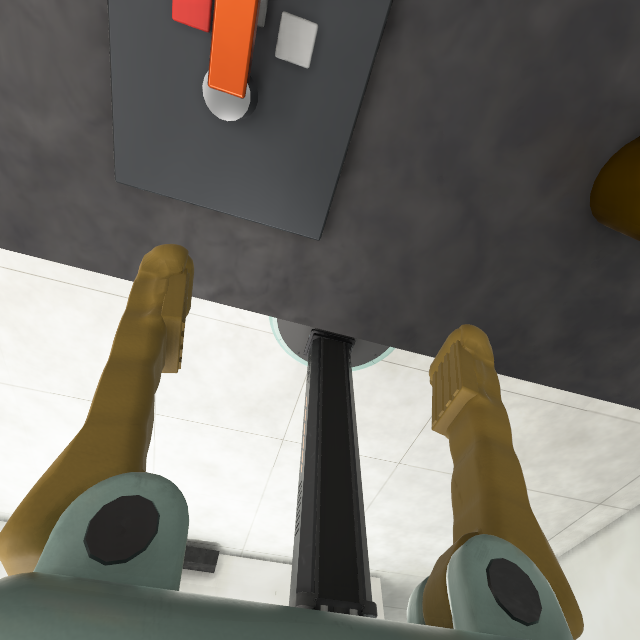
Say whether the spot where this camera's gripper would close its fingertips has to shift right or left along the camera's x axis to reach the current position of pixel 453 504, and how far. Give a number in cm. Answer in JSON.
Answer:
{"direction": "right", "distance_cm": 3.4}

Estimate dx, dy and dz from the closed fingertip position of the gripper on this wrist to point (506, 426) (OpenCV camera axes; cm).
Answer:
(5.3, 3.2, -3.9)

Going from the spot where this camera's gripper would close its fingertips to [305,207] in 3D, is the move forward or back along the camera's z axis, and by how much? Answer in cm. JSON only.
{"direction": "forward", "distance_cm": 12.1}

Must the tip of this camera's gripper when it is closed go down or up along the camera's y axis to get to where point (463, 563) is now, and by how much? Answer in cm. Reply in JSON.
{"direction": "down", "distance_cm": 4.4}

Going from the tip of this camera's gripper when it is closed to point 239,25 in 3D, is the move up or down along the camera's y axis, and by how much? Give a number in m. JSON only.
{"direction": "up", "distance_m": 0.154}

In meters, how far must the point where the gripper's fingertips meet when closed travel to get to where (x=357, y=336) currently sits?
0.205

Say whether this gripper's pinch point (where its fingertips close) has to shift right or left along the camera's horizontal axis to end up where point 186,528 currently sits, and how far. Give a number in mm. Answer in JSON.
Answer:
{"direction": "left", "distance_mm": 21}

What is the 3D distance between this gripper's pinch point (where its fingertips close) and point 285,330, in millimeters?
888

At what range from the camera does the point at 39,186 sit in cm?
26.4

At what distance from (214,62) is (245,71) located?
1.7 cm

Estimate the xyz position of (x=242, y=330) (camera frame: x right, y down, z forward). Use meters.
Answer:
(-0.292, 0.040, 1.266)

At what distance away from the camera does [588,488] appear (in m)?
1.780

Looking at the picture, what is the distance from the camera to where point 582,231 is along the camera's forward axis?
0.275 meters

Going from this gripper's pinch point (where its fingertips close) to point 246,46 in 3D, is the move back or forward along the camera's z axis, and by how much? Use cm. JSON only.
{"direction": "forward", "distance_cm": 4.7}

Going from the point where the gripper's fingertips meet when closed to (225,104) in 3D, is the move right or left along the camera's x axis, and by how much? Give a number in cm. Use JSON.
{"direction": "left", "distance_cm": 5.7}

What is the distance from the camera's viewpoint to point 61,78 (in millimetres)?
226

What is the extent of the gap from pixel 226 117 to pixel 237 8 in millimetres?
51

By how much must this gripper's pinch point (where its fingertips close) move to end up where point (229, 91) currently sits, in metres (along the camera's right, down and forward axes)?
(-0.053, -0.130, 0.058)

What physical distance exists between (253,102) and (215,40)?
0.115ft

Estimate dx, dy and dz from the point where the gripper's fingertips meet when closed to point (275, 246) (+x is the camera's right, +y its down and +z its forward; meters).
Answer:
(-0.039, -0.061, 0.151)
